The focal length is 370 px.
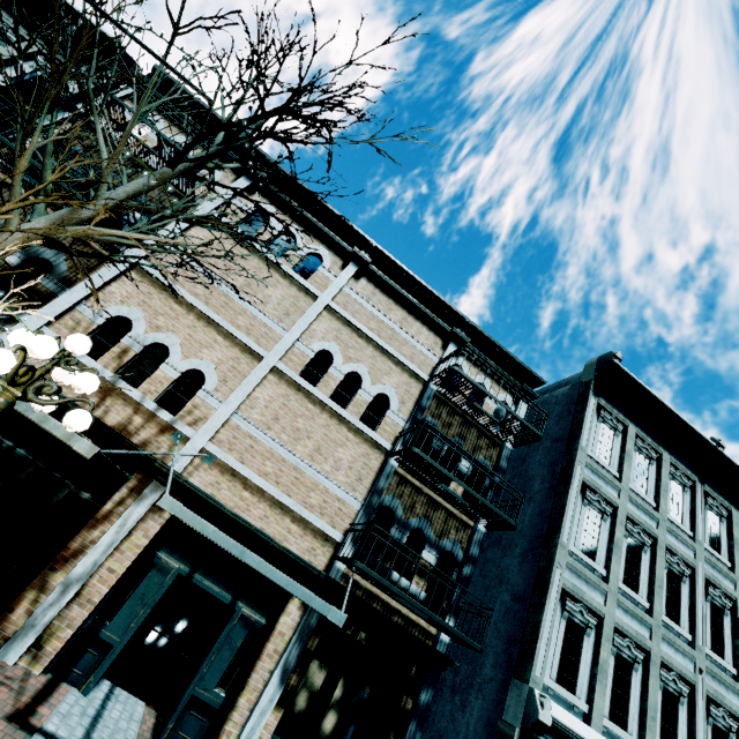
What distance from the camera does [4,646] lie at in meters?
5.67

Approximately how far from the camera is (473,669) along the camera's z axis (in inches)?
361

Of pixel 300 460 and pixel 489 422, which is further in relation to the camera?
pixel 489 422

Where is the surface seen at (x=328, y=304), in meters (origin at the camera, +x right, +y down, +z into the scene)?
(-1.17, -1.86, 10.53)

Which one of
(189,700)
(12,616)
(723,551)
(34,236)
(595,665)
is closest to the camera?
(34,236)

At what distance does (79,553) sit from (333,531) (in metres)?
4.67

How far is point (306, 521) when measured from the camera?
8.22m

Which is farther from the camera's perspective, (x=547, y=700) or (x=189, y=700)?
(x=547, y=700)

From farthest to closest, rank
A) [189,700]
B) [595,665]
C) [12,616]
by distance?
[595,665]
[189,700]
[12,616]

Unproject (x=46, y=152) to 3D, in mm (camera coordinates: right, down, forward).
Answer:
(-4169, -2797, 4773)

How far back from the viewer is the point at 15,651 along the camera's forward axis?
5.70 m

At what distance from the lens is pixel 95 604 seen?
636 cm

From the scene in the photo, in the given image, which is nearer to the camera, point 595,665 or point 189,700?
point 189,700

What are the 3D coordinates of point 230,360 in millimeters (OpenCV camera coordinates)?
(-3345, -208, 8883)

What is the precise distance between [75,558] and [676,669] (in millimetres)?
13950

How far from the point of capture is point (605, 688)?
8.38 m

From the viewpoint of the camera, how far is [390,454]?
924cm

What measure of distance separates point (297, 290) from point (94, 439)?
5841 millimetres

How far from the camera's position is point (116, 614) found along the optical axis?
6.56m

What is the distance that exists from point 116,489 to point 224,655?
3.77 m

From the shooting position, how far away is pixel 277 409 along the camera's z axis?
8.90 meters

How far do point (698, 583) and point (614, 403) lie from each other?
18.2ft

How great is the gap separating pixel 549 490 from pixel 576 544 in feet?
5.20
